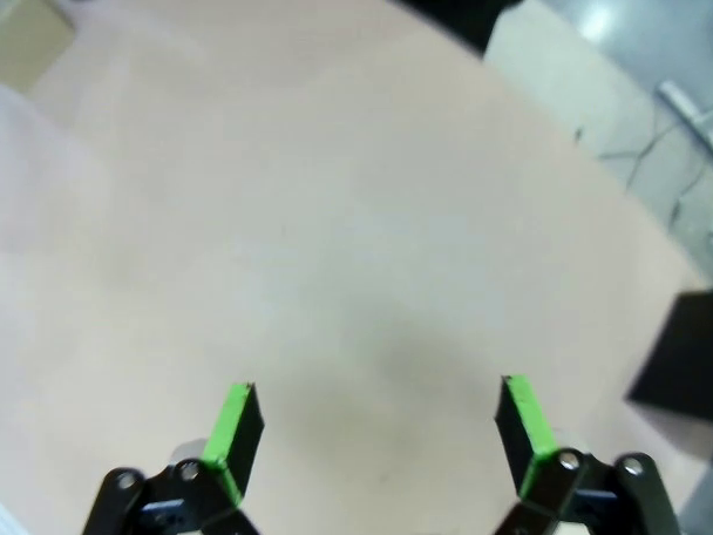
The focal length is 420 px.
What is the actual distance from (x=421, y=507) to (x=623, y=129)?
4.838 ft

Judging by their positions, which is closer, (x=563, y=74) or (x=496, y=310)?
(x=496, y=310)

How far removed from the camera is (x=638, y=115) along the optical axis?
126.1 centimetres

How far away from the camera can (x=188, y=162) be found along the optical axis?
12.00 inches

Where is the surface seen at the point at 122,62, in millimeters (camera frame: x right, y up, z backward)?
(-207, 184, -310)

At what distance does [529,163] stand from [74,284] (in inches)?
14.89

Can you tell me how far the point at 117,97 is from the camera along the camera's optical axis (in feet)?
1.008

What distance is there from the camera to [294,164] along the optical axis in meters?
0.308

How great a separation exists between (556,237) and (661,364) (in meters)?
0.143

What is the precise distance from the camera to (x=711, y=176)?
125.5 centimetres

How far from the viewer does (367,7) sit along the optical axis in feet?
1.056

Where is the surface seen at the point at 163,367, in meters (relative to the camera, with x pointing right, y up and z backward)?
(-0.144, -0.074, -0.291)

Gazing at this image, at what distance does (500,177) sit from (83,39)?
1.326 ft

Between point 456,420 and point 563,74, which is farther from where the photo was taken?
point 563,74

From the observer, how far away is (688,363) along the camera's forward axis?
0.834ft

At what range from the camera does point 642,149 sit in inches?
49.15

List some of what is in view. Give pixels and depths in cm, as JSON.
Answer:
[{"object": "black box", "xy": [687, 360], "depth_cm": 25.6}]

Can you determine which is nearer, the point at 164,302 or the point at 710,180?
the point at 164,302
